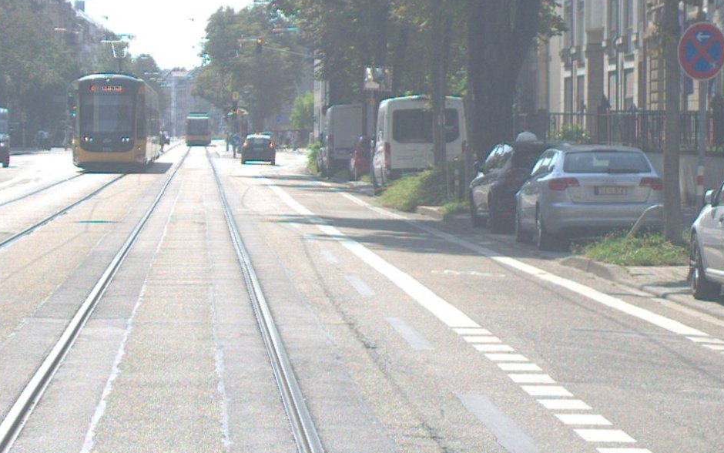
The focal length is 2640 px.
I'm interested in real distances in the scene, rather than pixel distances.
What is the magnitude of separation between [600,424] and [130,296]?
9988 millimetres

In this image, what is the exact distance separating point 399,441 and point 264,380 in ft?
9.39

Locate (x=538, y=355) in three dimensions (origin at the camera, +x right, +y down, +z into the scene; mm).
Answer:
(1183, 860, 17811)

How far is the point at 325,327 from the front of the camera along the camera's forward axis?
19663 mm

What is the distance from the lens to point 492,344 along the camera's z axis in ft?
61.2

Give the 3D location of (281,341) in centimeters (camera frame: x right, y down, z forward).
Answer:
(-56, 80, 1846)

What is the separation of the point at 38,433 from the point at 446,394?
9.72ft

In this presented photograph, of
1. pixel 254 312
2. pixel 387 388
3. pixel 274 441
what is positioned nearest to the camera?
pixel 274 441

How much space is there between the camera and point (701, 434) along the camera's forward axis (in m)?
13.6

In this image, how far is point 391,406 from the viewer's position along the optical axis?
47.4ft

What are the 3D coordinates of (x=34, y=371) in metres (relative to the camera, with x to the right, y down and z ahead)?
(-1.98, 0.87, 15.88)

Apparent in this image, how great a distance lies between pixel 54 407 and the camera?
1410cm

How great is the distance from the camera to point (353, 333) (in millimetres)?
19184

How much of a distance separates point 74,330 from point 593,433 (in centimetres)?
645

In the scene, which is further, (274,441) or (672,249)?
(672,249)

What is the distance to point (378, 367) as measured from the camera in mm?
16572

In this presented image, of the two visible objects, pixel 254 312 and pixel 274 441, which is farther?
pixel 254 312

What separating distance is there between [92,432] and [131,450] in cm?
74

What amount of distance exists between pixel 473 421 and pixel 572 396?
1474 millimetres

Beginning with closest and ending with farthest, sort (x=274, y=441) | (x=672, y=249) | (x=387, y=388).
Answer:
(x=274, y=441)
(x=387, y=388)
(x=672, y=249)

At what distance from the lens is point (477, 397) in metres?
15.2

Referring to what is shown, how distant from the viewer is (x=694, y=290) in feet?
85.3
